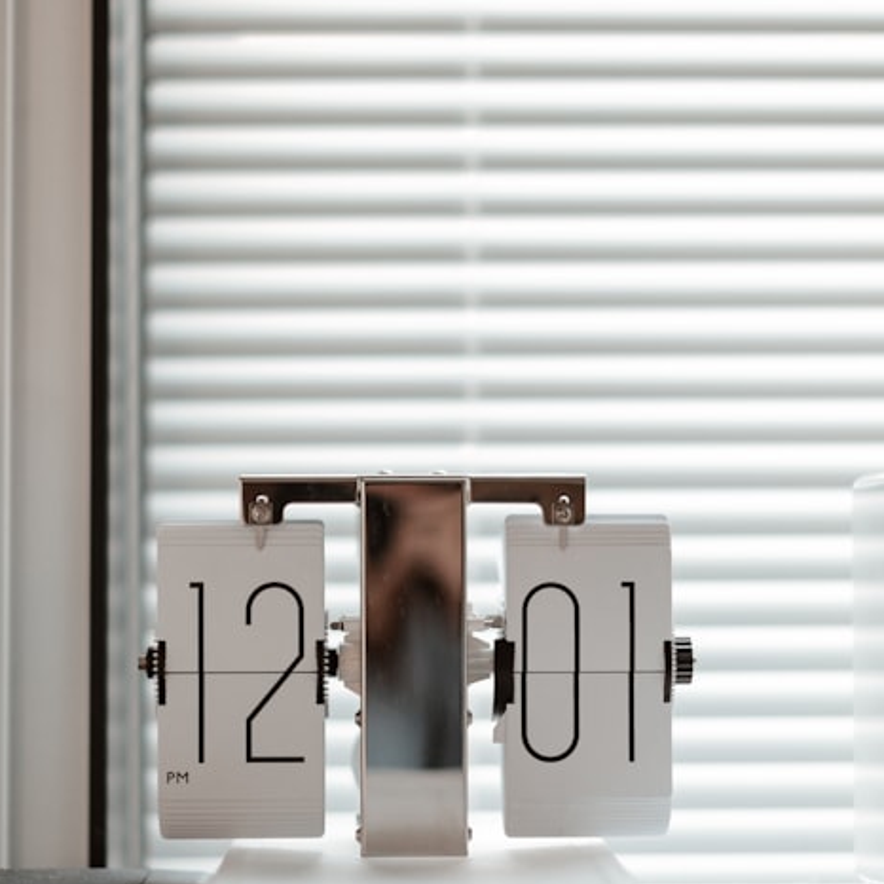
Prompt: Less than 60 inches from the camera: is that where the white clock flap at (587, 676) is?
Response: yep

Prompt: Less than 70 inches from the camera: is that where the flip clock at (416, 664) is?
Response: yep

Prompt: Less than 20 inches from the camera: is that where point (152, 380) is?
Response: nope

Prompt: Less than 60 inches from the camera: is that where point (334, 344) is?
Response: yep

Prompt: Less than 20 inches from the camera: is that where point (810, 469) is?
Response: nope

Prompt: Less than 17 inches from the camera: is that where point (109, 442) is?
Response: nope

